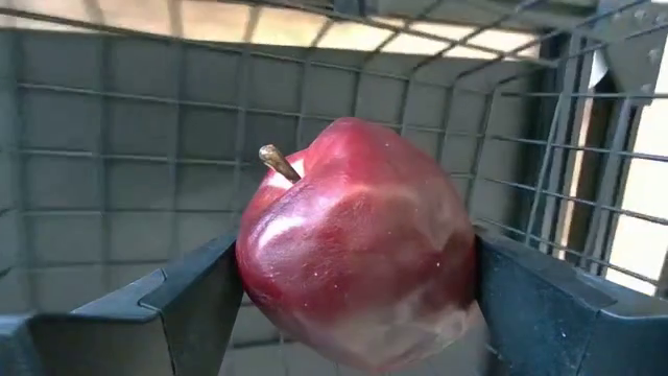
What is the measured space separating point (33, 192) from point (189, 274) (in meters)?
0.13

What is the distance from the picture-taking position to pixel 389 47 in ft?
0.59

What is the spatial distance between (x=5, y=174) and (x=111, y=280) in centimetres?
6.4

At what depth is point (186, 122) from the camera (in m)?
0.16

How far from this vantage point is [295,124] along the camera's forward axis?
178 mm

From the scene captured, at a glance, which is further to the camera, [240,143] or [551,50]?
[551,50]

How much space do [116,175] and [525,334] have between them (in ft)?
0.56

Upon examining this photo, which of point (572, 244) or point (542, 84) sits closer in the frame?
point (542, 84)

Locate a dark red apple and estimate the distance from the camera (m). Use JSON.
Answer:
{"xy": [355, 251], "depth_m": 0.073}

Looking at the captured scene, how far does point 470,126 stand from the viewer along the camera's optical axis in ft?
0.69

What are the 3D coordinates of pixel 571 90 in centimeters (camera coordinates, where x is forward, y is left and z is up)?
(21.1, -15.0, 6.3)

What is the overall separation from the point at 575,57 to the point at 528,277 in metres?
0.20

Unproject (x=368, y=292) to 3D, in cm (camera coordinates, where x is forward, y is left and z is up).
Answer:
(7.6, -0.8, -2.3)

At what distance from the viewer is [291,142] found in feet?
0.59

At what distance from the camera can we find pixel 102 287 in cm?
16.6

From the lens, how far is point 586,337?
6.1 cm

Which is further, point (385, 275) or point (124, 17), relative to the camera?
point (124, 17)

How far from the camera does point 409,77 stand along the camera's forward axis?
0.19 meters
